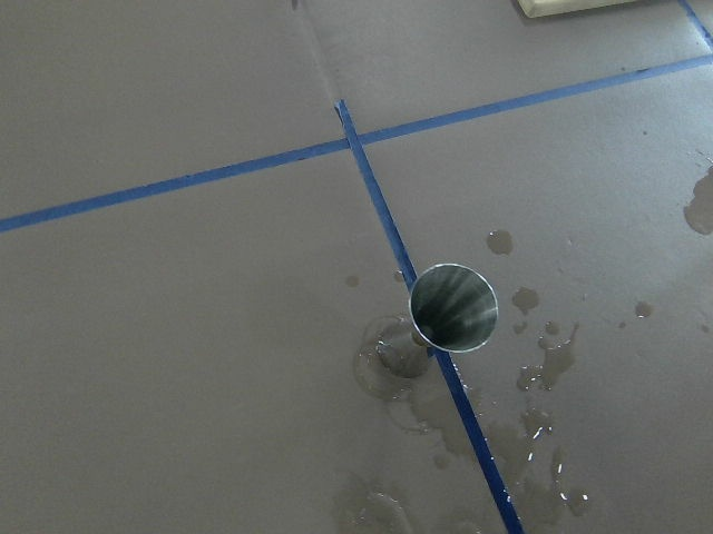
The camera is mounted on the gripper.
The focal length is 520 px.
- viewer distance to point [310, 451]: 13.5 inches
- point [594, 129] z distance from camera: 18.4 inches
- range to point [350, 60]: 17.9 inches
- point [492, 76] compared to point [537, 402], nearer: point [537, 402]
- direct distance point [492, 76]–point [350, 60]: 5.1 inches
- point [50, 369] distance from viewpoint: 13.3 inches
- point [367, 494] observed depth: 13.4 inches
